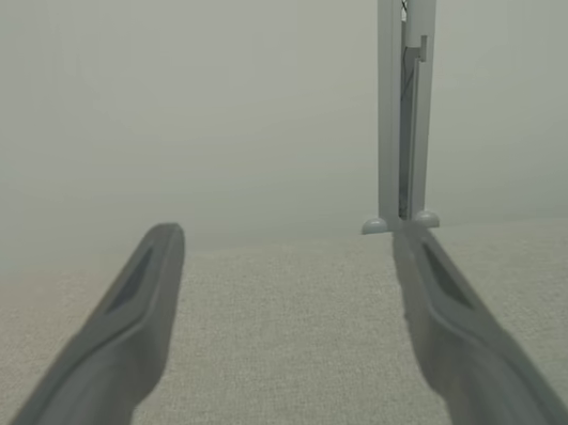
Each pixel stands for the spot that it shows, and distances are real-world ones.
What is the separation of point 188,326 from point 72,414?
12.87 inches

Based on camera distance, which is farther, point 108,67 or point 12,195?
point 12,195

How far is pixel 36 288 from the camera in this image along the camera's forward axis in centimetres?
47.5

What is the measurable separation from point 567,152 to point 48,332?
0.716 m

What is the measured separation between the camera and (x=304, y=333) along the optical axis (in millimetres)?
361

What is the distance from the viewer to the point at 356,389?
309 mm

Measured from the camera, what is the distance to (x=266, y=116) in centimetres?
72.7

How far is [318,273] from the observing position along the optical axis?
17.13 inches

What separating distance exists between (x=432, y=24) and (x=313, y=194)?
0.288m

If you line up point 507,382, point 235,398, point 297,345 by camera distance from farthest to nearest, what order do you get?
point 297,345 > point 235,398 > point 507,382

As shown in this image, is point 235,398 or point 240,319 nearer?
point 235,398

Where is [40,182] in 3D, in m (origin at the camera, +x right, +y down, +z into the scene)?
(-0.355, -0.046, 0.772)

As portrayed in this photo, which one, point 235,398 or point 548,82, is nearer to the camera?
point 235,398

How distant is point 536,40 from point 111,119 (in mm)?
588

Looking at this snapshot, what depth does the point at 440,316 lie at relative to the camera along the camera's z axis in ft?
0.265

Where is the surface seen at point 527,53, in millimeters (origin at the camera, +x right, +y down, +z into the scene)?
(332, -217, 694)

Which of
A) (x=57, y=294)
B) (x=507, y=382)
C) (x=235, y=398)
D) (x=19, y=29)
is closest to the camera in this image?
(x=507, y=382)

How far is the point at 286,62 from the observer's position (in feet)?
2.277

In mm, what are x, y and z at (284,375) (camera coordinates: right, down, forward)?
(1, 100, 328)

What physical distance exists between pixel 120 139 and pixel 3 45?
0.189m

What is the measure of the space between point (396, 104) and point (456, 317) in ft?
2.225

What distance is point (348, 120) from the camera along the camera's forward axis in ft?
2.394

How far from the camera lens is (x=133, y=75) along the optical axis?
702mm
